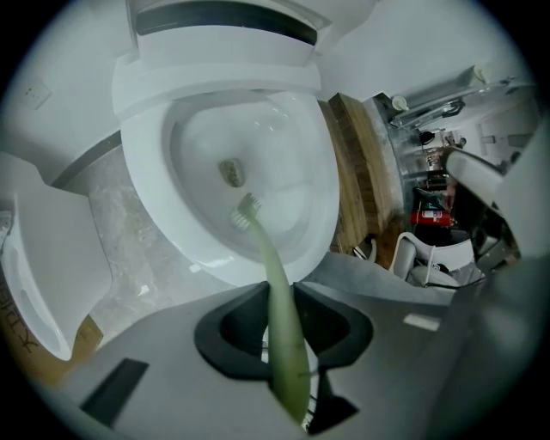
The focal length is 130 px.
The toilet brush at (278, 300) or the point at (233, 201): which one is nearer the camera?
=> Going with the toilet brush at (278, 300).
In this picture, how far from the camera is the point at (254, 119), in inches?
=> About 12 inches from the camera.
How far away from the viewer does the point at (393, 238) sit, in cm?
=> It's roughly 81 centimetres from the lens.
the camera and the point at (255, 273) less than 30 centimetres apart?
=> Yes.
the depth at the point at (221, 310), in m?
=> 0.06 metres, roughly.
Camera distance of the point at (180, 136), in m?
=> That's 0.21 metres.
